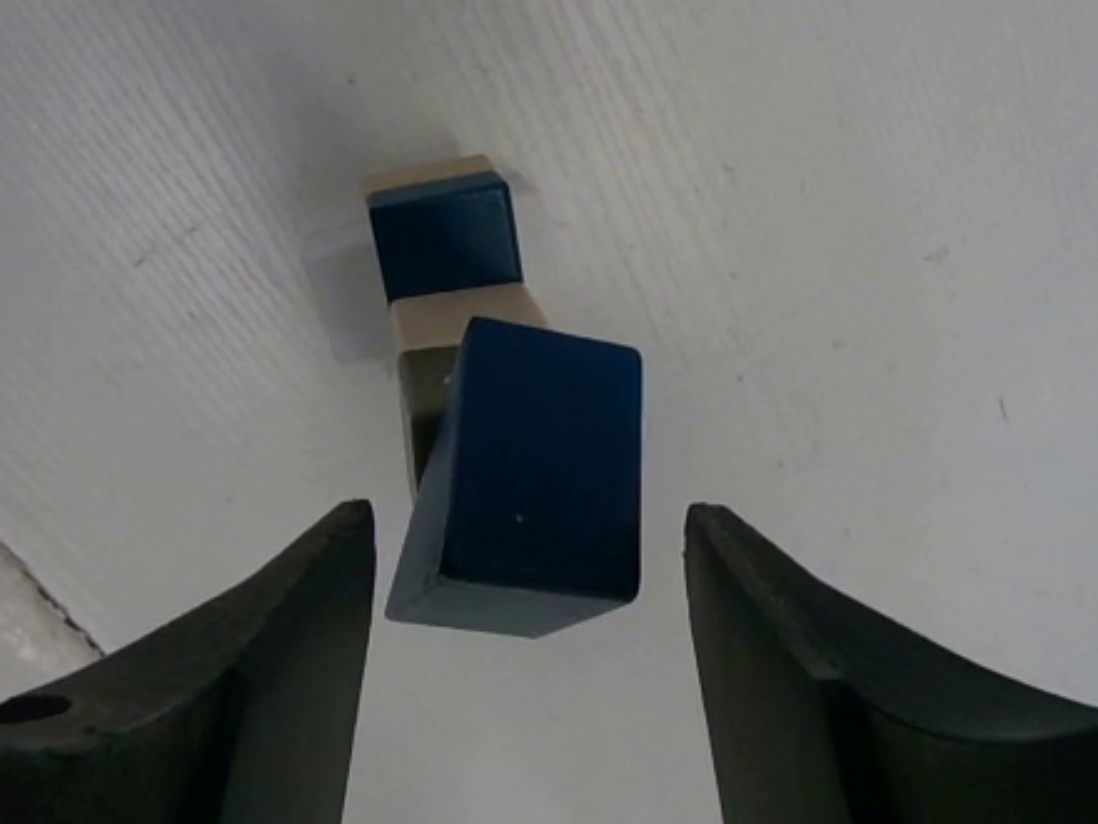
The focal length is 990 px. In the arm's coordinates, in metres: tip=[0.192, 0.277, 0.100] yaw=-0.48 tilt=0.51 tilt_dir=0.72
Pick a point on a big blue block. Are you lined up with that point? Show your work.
Big blue block: pixel (520, 543)
Spot straight below the gripper: (539, 500)
Offset right in the image ≈ -0.005 m
Offset up in the image ≈ 0.002 m
Image right, in the arm's axes = (cos(yaw), sin(yaw)) = (cos(-0.48), sin(-0.48)) = (0.887, -0.462)
Image up, in the arm's axes = (-sin(yaw), cos(yaw)) = (0.462, 0.887)
Move = offset right × image right + offset up × image up = -0.005 × (0.887, -0.462) + 0.002 × (0.462, 0.887) = (-0.004, 0.004) m
Target = tip + move = (0.192, 0.277) + (-0.004, 0.004) = (0.188, 0.281) m
Length of the move = √((-0.004)² + 0.004²) = 0.006 m
Lined up (within 0.02 m)? 0.006 < 0.02, so yes
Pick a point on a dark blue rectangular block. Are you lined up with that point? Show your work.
Dark blue rectangular block: pixel (442, 230)
Spot straight below the gripper: (539, 500)
Offset right in the image ≈ -0.006 m
Offset up in the image ≈ 0.024 m
Image right, in the arm's axes = (cos(yaw), sin(yaw)) = (cos(-0.48), sin(-0.48)) = (0.887, -0.462)
Image up, in the arm's axes = (-sin(yaw), cos(yaw)) = (0.462, 0.887)
Move = offset right × image right + offset up × image up = -0.006 × (0.887, -0.462) + 0.024 × (0.462, 0.887) = (0.006, 0.024) m
Target = tip + move = (0.192, 0.277) + (0.006, 0.024) = (0.198, 0.301) m
Length of the move = √(0.006² + 0.024²) = 0.025 m
Lined up (within 0.02 m)? 0.025 ≥ 0.02, so no
